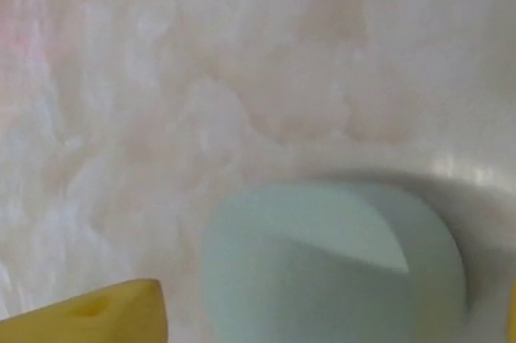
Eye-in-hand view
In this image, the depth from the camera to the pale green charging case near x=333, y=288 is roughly 0.107 m.
